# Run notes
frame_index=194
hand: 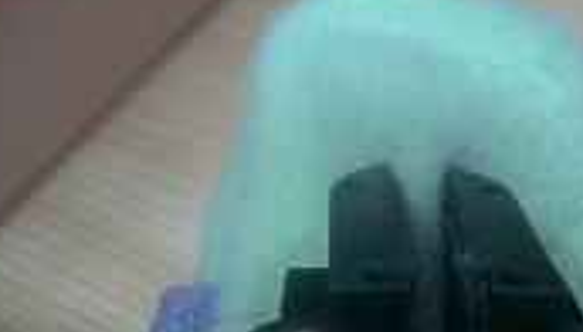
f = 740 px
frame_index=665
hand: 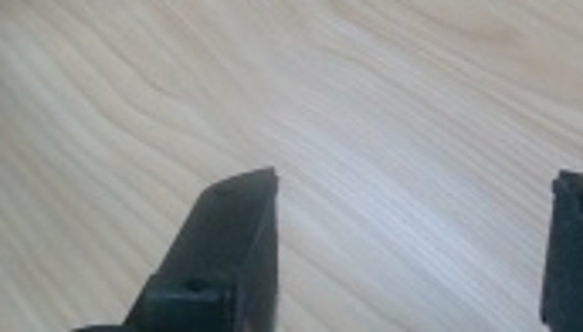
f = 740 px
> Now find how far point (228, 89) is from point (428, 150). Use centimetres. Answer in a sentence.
In the real scene, point (428, 150) and point (228, 89) are separated by 7 cm, point to point.
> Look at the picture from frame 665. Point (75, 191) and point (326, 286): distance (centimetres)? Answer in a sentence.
The segment joining point (75, 191) and point (326, 286) has a length of 9 cm.
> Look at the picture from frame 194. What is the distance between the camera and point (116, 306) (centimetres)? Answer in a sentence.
Point (116, 306) has a depth from the camera of 22 cm.
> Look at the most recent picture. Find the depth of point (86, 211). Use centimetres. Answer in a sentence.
From the lens, point (86, 211) is about 23 cm away.
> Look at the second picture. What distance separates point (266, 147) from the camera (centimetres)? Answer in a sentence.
The camera depth at point (266, 147) is 23 cm.
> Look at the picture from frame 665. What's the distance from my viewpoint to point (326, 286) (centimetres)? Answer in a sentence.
The z-distance from the camera to point (326, 286) is 20 cm.
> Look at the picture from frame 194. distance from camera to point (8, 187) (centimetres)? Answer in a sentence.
Looking through the camera, point (8, 187) is about 24 cm away.
